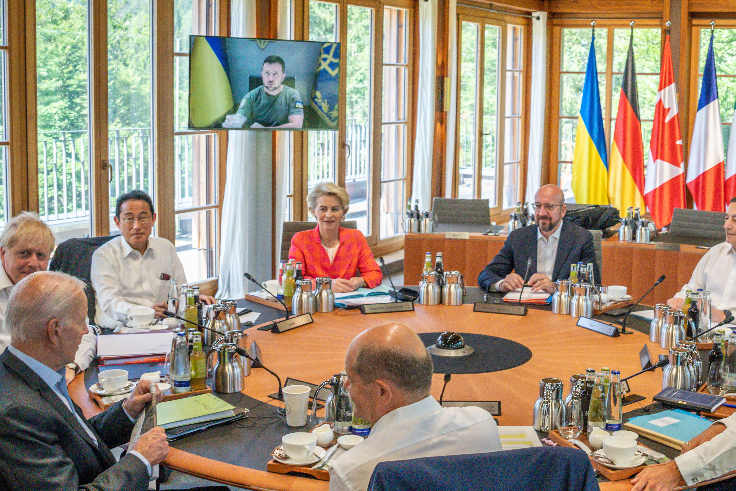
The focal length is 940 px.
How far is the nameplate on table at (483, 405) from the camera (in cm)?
301.2
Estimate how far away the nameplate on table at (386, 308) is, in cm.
452.7
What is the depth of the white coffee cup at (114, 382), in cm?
312.3
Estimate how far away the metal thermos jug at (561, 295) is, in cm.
449.6
